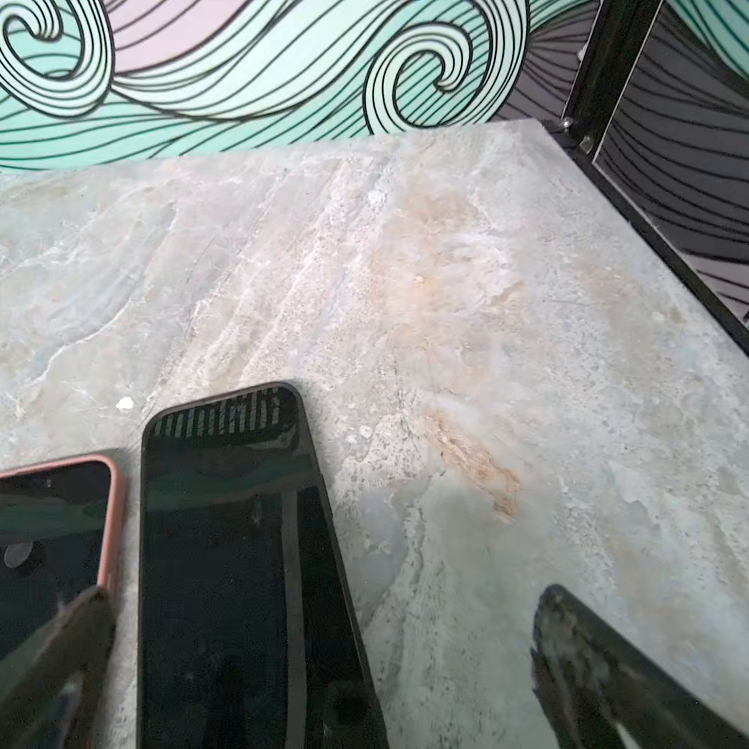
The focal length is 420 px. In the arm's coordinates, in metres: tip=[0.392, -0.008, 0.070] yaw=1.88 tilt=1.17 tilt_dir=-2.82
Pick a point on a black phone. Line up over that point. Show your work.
Black phone: pixel (251, 653)
Where the gripper would land: (321, 651)
Gap right in the picture ≈ -0.023 m
Gap up in the picture ≈ 0.000 m
Picture right, in the arm's axes = (cos(yaw), sin(yaw)) = (cos(1.88), sin(1.88)) = (-0.304, 0.953)
Picture up, in the arm's axes = (-sin(yaw), cos(yaw)) = (-0.953, -0.304)
Move = gap right × picture right + gap up × picture up = -0.023 × (-0.304, 0.953) + 0.000 × (-0.953, -0.304) = (0.007, -0.022) m
New position = tip + move = (0.392, -0.008) + (0.007, -0.022) = (0.399, -0.030) m
Length of the move = √(0.007² + (-0.022)²) = 0.023 m
Already lined up (within 0.02 m)? 0.023 ≥ 0.02, so no
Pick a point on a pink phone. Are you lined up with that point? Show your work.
Pink phone: pixel (26, 532)
Where the gripper would land: (321, 651)
Gap right in the picture ≈ -0.116 m
Gap up in the picture ≈ 0.040 m
Picture right, in the arm's axes = (cos(yaw), sin(yaw)) = (cos(1.88), sin(1.88)) = (-0.304, 0.953)
Picture up, in the arm's axes = (-sin(yaw), cos(yaw)) = (-0.953, -0.304)
Move = gap right × picture right + gap up × picture up = -0.116 × (-0.304, 0.953) + 0.040 × (-0.953, -0.304) = (-0.003, -0.123) m
New position = tip + move = (0.392, -0.008) + (-0.003, -0.123) = (0.389, -0.131) m
Length of the move = √((-0.003)² + (-0.123)²) = 0.123 m
Lined up (within 0.02 m)? 0.123 ≥ 0.02, so no
